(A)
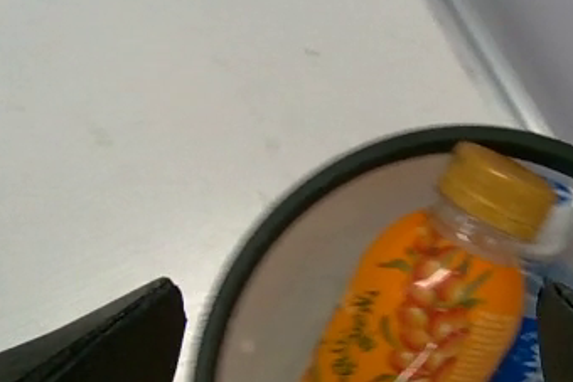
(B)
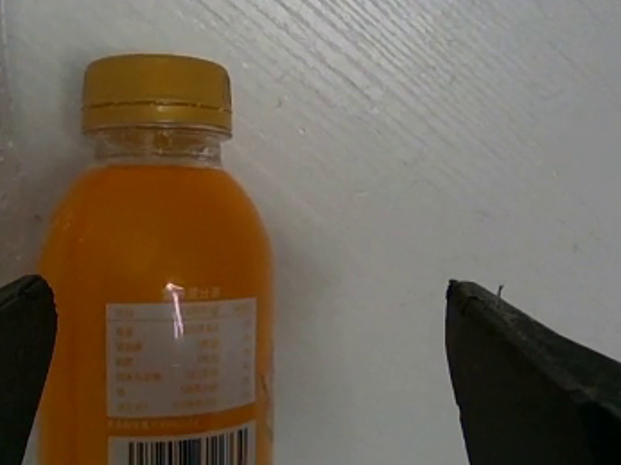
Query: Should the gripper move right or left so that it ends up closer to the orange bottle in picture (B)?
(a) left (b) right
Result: (a)
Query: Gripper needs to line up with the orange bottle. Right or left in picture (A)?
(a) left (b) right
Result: (b)
